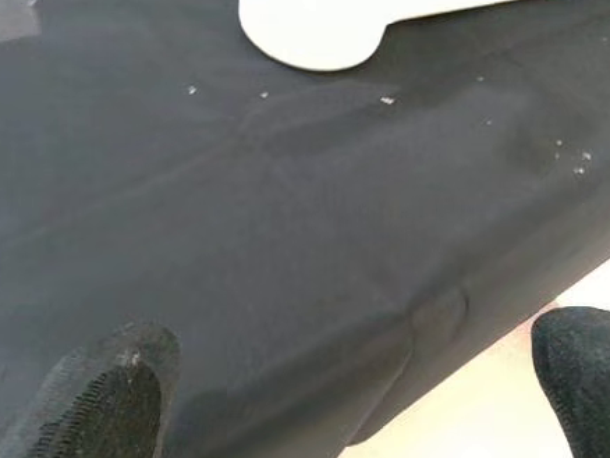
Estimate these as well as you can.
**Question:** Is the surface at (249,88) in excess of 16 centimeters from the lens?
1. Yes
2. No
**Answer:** 1

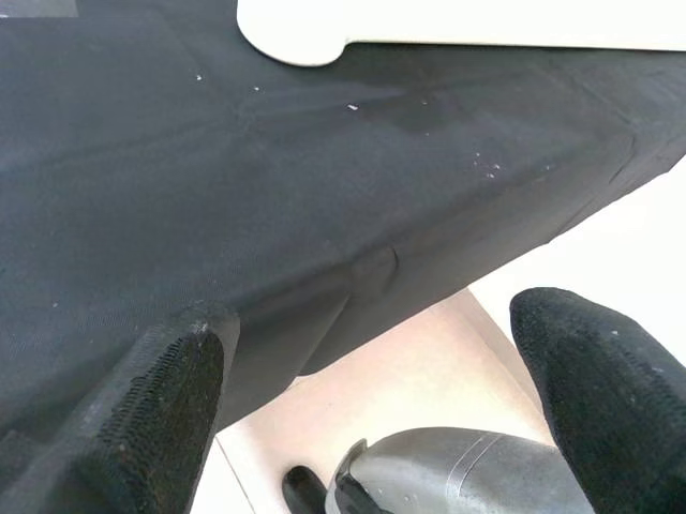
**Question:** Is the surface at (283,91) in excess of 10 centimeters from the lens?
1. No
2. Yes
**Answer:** 2

